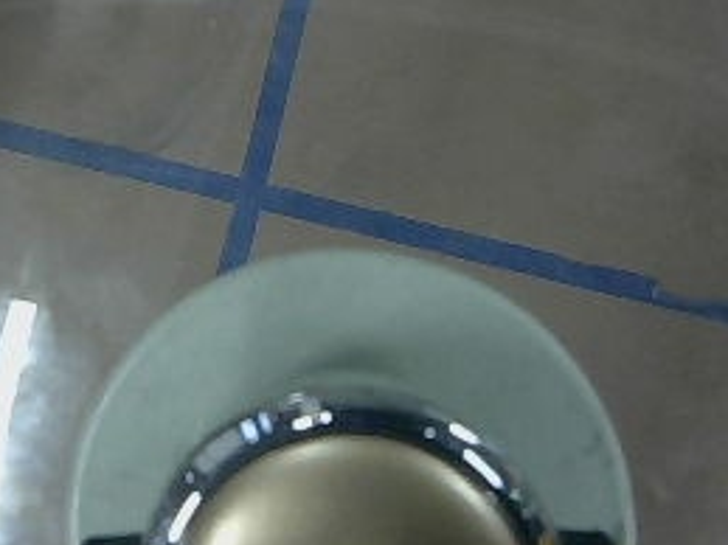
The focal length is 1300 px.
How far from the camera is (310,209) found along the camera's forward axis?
46.0cm

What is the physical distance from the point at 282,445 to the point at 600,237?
35.7 cm

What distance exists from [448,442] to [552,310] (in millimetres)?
330

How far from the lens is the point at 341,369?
16.2 centimetres

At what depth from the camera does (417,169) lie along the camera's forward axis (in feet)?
1.571

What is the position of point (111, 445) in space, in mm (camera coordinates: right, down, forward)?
(-31, 21, 160)

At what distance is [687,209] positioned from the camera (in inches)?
18.70

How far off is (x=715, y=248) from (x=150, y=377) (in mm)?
354

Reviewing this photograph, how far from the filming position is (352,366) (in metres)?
0.162

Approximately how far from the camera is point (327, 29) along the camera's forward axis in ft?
1.528

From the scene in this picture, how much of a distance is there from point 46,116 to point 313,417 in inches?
12.16

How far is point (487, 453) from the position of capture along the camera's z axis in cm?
14.4

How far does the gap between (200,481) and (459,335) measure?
39 millimetres

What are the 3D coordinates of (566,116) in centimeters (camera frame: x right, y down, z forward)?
(7.2, -5.6, 47.0)

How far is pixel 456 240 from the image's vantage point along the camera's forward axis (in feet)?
1.505

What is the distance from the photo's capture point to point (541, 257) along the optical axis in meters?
0.475

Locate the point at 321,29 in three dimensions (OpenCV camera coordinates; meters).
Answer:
(-0.015, -0.088, 0.463)

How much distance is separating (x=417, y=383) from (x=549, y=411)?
0.016m
